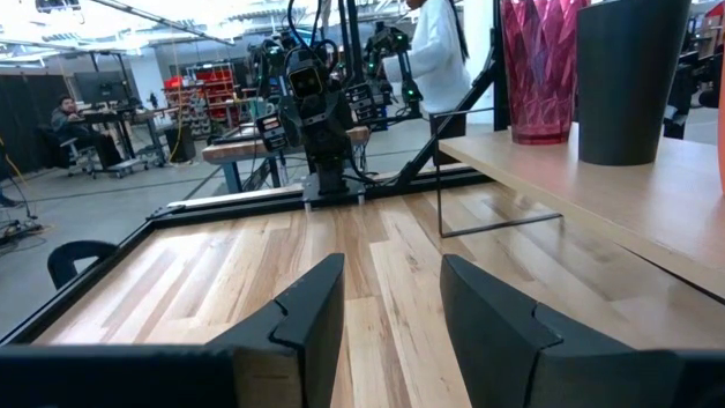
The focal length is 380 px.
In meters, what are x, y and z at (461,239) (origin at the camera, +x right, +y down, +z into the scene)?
(0.147, 0.053, 0.556)

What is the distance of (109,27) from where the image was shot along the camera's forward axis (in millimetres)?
4656

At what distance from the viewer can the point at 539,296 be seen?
0.403 m

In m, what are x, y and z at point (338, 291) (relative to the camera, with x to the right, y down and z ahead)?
(-0.006, 0.021, 0.087)

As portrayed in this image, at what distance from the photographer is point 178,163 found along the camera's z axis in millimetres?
5364

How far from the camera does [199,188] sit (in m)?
4.046

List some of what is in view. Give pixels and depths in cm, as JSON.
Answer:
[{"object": "black cup", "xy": [630, 78], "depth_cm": 29.4}, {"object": "red-pink cup", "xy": [544, 66], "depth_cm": 39.9}]

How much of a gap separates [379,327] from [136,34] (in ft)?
18.605

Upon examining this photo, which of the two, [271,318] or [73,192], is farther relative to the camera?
[73,192]

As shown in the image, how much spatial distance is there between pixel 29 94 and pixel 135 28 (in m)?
1.517

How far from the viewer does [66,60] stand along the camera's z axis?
4.776 metres

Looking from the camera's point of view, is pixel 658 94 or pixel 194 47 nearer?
pixel 658 94

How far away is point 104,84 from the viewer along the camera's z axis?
4.841 metres

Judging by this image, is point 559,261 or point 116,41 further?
point 116,41

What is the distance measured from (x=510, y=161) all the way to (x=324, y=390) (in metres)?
0.349

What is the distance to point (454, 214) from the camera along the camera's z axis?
65.2 centimetres

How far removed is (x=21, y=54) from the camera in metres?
4.616

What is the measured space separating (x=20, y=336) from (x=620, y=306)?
655mm
